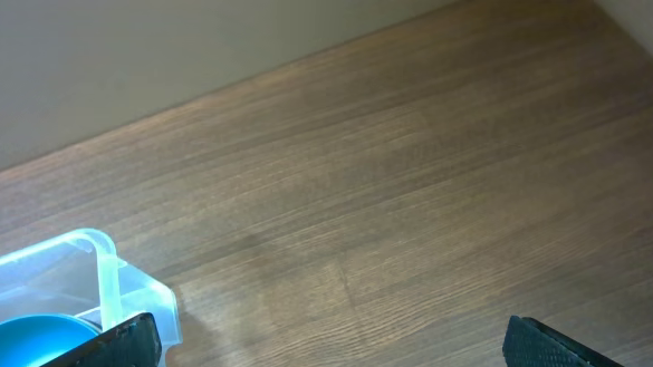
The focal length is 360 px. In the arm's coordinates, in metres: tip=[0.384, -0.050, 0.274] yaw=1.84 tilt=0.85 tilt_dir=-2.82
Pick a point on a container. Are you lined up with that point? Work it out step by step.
Container: at (65, 277)
Spot straight below the gripper: (355, 354)
Error right in the picture ≈ -0.255 m
Error up in the picture ≈ 0.057 m
Picture right, in the arm's axes = (cos(yaw), sin(yaw)) = (cos(1.84), sin(1.84)) = (-0.266, 0.964)
Picture up, in the arm's axes = (-sin(yaw), cos(yaw)) = (-0.964, -0.266)
Move = error right × picture right + error up × picture up = -0.255 × (-0.266, 0.964) + 0.057 × (-0.964, -0.266) = (0.013, -0.261) m
New position = tip + move = (0.384, -0.050) + (0.013, -0.261) = (0.397, -0.311) m
Distance to move = √(0.013² + (-0.261)²) = 0.261 m
Lined up (within 0.02 m)? 0.261 ≥ 0.02, so no
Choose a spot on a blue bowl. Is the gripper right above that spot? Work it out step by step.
Blue bowl: at (29, 339)
Spot straight below the gripper: (355, 354)
Error right in the picture ≈ -0.300 m
Error up in the picture ≈ 0.007 m
Picture right, in the arm's axes = (cos(yaw), sin(yaw)) = (cos(1.84), sin(1.84)) = (-0.266, 0.964)
Picture up, in the arm's axes = (-sin(yaw), cos(yaw)) = (-0.964, -0.266)
Move = error right × picture right + error up × picture up = -0.300 × (-0.266, 0.964) + 0.007 × (-0.964, -0.266) = (0.073, -0.291) m
New position = tip + move = (0.384, -0.050) + (0.073, -0.291) = (0.457, -0.341) m
Distance to move = √(0.073² + (-0.291)²) = 0.300 m
Lined up (within 0.02 m)? 0.300 ≥ 0.02, so no
